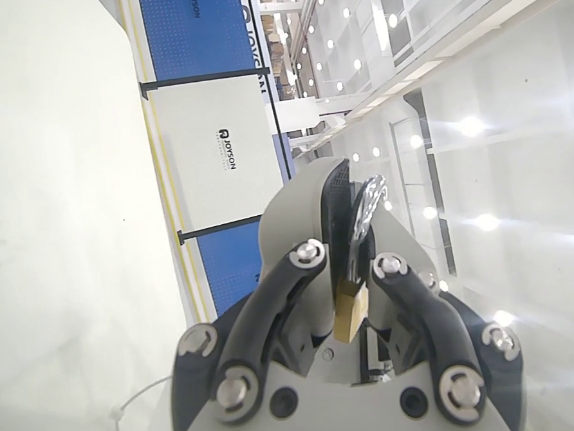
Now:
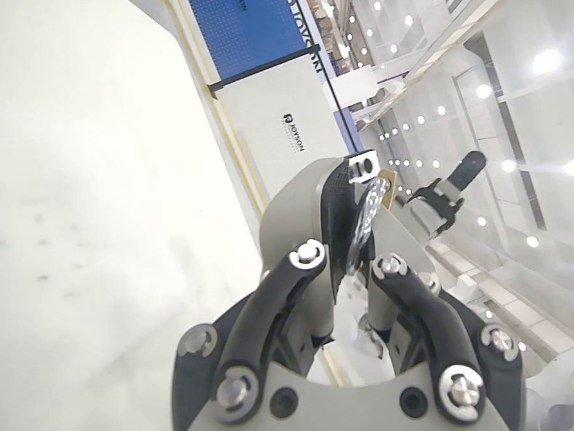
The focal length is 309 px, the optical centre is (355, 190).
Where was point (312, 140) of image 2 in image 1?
[245, 159]
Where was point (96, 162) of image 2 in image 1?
[31, 153]
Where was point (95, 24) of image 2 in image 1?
[55, 8]
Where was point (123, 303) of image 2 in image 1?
[37, 310]
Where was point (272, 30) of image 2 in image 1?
[223, 43]
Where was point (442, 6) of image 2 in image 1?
[389, 58]
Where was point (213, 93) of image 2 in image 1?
[145, 92]
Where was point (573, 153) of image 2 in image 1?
[484, 208]
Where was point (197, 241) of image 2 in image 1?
[120, 251]
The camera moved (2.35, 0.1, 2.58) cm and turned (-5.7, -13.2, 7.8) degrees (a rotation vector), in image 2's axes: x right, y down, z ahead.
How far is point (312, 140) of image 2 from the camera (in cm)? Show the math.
Same point in image 1: (245, 159)
Lens distortion: small
Corrected for the turn = (245, 159) rotated by (5.7, 13.2, -7.8) degrees = (314, 140)
Parallax in x = 314 - 312 = 2 px, too small to triangulate
Depth by eye ~ 248.8 cm
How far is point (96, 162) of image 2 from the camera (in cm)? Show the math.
Same point in image 1: (31, 153)
Lens distortion: too large to triangulate
Depth by eye ~ 28.9 cm
